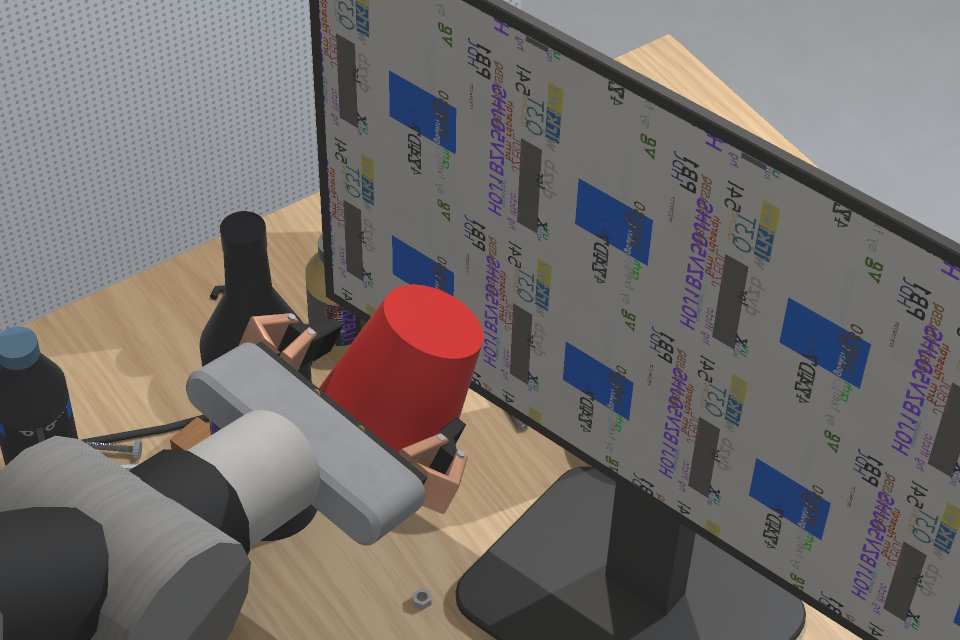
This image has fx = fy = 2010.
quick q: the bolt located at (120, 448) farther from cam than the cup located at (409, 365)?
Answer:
Yes
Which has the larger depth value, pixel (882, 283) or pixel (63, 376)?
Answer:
Pixel (63, 376)
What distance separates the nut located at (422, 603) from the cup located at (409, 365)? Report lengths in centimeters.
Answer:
36cm
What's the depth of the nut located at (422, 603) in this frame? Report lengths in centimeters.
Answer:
148cm
